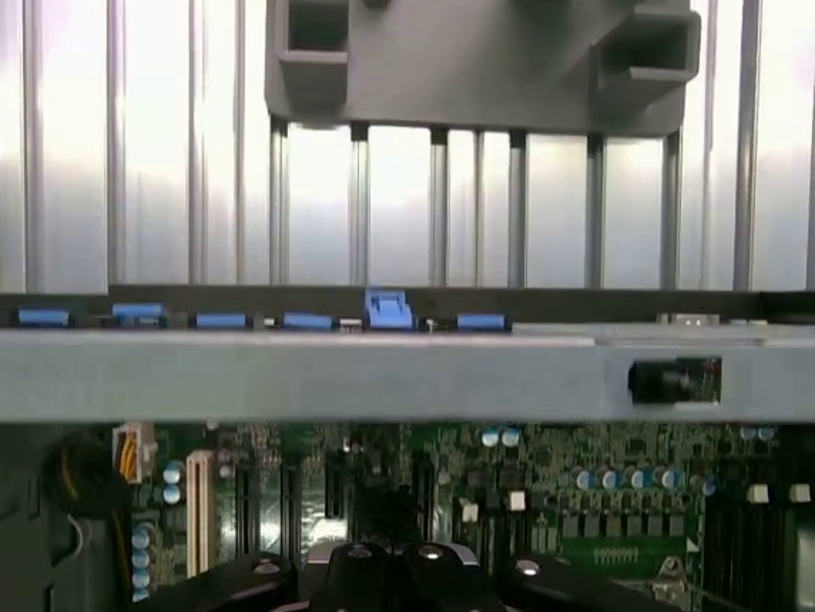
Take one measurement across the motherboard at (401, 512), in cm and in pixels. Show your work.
True span ≈ 27.2 cm
Endpoints: (133, 506), (704, 519)
Apparent span = √((704 - 133)² + (519 - 506)²) = 571 px
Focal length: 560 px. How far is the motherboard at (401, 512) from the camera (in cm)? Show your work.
Depth = focal length · true span / apparent span = 560 · 27.2 / 571 = 26.7 cm
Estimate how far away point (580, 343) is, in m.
0.113
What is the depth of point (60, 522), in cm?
21.0
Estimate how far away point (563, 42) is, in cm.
27.4
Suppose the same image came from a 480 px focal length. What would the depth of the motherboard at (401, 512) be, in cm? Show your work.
Depth = focal length · true span / apparent span = 480 · 27.2 / 571 = 22.9 cm
